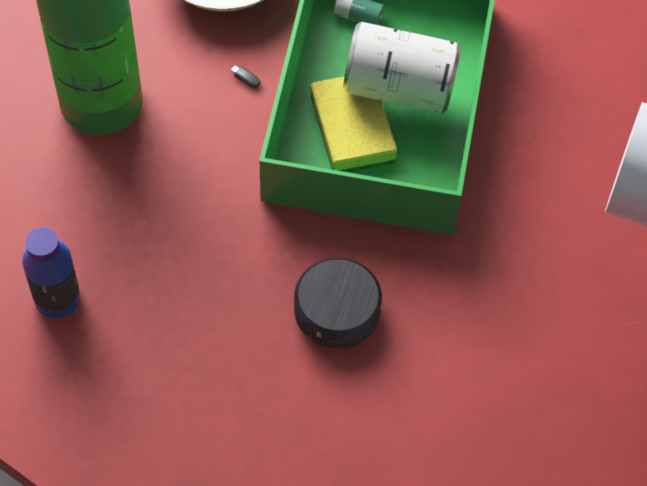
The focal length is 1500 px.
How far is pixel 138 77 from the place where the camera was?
5.096 ft

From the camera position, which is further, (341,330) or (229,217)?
(229,217)

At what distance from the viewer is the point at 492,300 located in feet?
4.873

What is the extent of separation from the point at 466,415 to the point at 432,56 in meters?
0.364

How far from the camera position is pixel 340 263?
1462 mm

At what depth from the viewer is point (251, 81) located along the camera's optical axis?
1.602m

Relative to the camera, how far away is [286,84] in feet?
5.087

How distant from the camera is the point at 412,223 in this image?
151.8cm

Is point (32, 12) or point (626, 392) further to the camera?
point (32, 12)

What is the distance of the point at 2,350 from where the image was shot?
1.446 metres

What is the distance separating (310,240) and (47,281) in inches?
10.74

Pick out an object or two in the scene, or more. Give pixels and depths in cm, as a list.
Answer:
- plug [246,76]: 160.5 cm
- battery [360,10]: 163.1 cm

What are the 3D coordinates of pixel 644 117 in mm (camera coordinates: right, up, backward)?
(278, 109, -1302)

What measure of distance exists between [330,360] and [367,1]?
0.422 m

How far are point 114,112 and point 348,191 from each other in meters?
0.261

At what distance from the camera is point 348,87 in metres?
1.534

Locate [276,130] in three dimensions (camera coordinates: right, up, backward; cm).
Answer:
(-4.8, 11.4, -153.0)

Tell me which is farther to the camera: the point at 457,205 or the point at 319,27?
the point at 319,27
